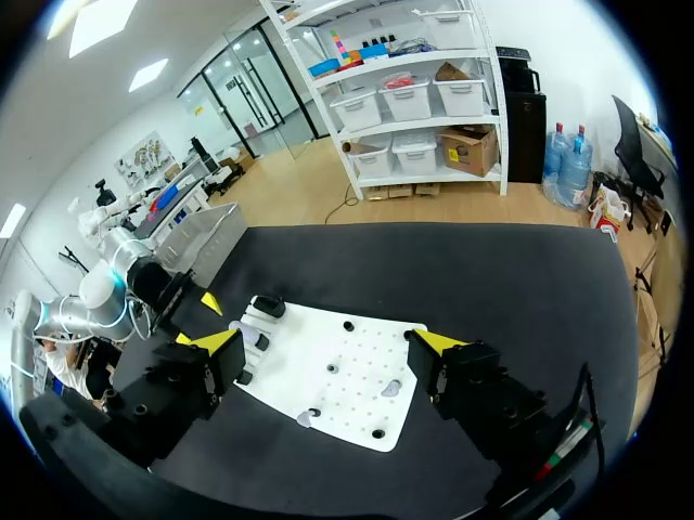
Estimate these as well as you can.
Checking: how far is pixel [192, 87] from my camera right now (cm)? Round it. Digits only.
290
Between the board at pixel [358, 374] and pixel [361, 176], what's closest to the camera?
board at pixel [358, 374]
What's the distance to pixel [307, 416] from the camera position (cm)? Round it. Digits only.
20
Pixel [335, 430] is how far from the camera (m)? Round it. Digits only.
0.20
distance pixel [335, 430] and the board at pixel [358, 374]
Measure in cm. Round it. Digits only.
8
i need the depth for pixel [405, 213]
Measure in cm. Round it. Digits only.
154
